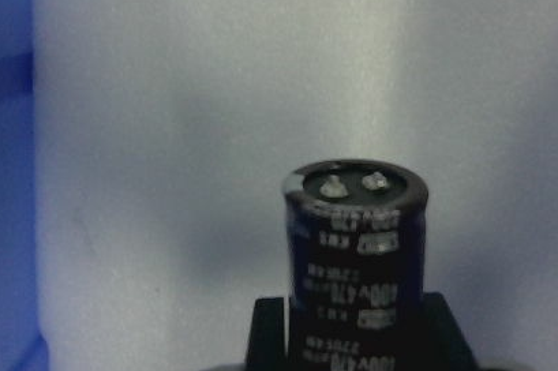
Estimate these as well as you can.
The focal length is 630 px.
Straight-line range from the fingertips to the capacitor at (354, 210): 54 millimetres.
